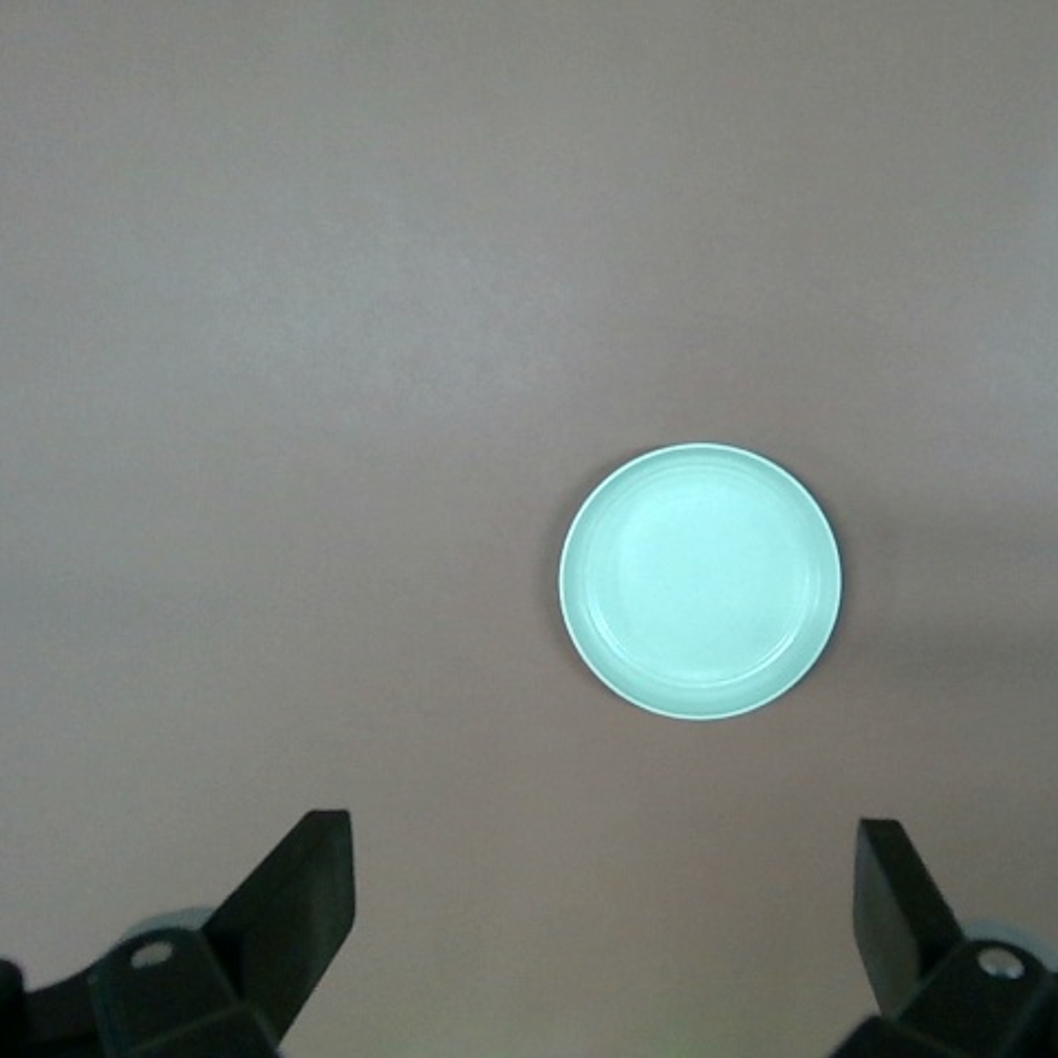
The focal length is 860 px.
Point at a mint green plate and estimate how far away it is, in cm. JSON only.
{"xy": [699, 567], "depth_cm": 62.6}
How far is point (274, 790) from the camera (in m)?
0.661
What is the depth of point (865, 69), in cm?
57.7
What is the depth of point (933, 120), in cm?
58.1
